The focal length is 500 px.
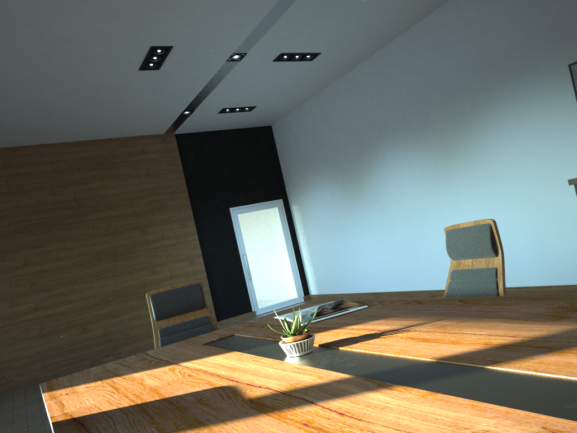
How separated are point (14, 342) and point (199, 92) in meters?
4.76

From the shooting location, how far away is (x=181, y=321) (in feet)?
11.3

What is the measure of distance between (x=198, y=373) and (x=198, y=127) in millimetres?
7840

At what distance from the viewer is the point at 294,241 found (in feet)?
34.0

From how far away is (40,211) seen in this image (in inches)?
317

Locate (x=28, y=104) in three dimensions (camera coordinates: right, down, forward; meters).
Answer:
(-3.34, -1.74, 6.40)

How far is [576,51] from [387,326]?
4422mm

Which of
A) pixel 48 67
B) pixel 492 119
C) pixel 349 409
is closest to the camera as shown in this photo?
pixel 349 409

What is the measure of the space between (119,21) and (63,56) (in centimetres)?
88

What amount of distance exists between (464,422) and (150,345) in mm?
8202

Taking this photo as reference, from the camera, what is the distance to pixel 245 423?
4.25 ft

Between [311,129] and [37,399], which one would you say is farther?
[311,129]

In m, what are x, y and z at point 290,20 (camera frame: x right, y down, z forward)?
(0.02, -2.51, 5.71)

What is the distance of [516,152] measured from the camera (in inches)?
227

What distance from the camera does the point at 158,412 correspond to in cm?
157

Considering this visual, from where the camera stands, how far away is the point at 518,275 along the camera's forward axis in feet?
19.9

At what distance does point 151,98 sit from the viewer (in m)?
7.21

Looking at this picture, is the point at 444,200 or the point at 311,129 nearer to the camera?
the point at 444,200

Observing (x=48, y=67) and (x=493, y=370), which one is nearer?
(x=493, y=370)

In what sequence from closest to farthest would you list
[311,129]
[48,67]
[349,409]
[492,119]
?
[349,409] → [48,67] → [492,119] → [311,129]

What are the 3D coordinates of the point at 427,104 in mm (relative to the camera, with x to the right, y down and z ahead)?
(1886, -1824, 6750)

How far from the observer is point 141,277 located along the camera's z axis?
8694 millimetres

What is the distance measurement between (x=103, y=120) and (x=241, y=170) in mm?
2993
